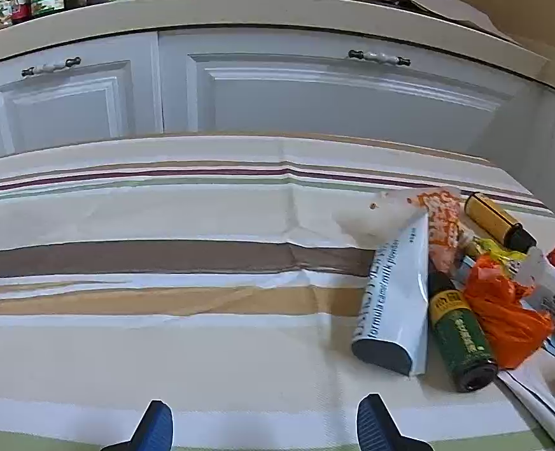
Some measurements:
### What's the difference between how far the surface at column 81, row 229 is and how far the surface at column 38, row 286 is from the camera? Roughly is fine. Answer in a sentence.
The gap is 5 cm.

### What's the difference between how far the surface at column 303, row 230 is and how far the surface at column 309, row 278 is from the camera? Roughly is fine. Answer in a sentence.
The gap is 5 cm.

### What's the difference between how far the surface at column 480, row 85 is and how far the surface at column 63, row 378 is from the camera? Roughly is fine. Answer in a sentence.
The gap is 57 cm.

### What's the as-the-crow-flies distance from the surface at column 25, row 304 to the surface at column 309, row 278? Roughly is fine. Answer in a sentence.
I'd say 17 cm.

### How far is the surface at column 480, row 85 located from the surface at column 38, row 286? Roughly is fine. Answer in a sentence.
It's about 84 cm.

